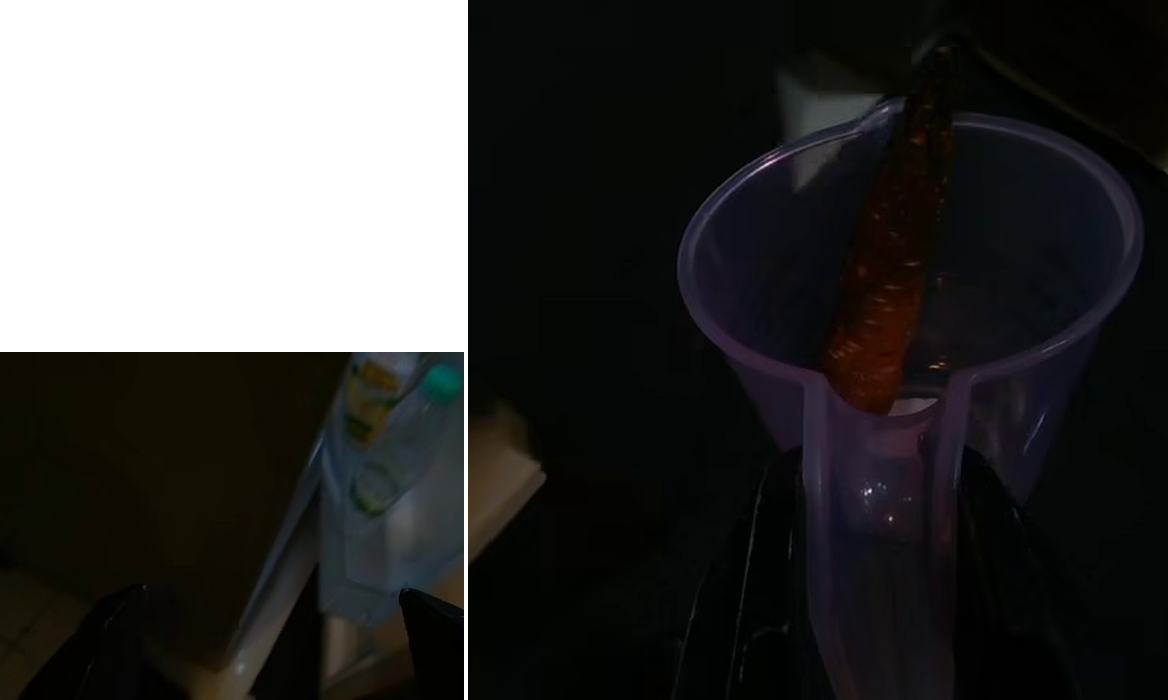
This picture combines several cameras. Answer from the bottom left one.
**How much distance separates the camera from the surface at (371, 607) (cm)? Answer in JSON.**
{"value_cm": 39.7}

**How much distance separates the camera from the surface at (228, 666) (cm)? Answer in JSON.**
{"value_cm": 71.3}

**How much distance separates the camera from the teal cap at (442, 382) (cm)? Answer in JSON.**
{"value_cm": 29.5}

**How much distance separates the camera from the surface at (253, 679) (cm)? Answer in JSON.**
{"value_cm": 70.7}

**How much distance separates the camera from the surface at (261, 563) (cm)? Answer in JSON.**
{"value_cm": 32.3}

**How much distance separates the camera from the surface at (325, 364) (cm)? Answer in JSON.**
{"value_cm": 17.7}

